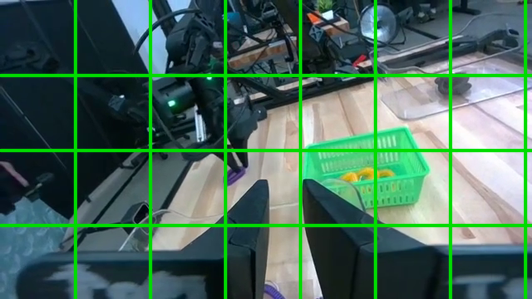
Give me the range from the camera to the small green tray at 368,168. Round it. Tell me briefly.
Estimated at 0.39m.
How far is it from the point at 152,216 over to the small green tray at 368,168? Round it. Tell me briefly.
Close to 0.37m.
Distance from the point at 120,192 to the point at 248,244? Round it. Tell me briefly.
approx 3.05m
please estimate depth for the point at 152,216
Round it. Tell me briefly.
0.47m from the camera.
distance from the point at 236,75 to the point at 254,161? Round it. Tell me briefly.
Looks like 0.30m.
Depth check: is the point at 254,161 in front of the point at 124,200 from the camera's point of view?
Yep
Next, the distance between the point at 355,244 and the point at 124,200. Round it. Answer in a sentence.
My estimate is 2.84m.
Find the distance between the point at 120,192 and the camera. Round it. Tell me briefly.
2.71m, roughly.
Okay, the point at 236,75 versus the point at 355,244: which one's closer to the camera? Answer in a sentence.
The point at 355,244 is closer to the camera.
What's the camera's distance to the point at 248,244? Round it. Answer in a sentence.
I'd estimate 0.06m.
